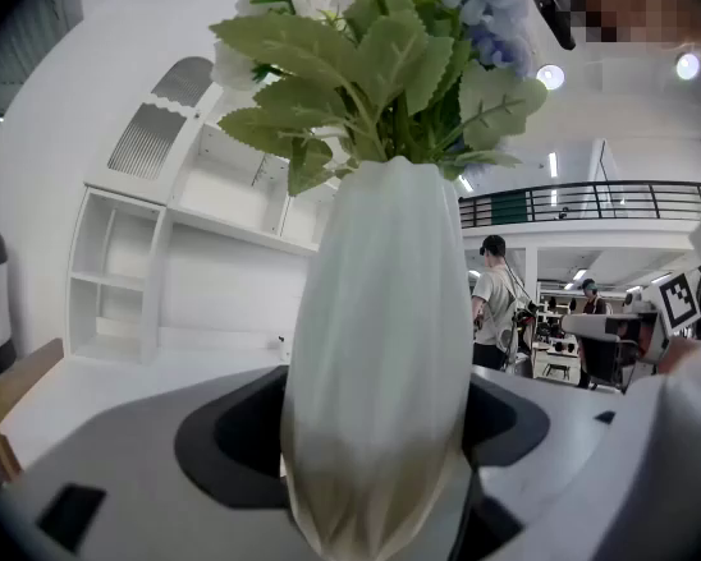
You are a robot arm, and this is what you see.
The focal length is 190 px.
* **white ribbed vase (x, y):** (381, 369)
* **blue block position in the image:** can't see any blue block
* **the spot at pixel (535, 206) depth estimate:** 279.1 centimeters
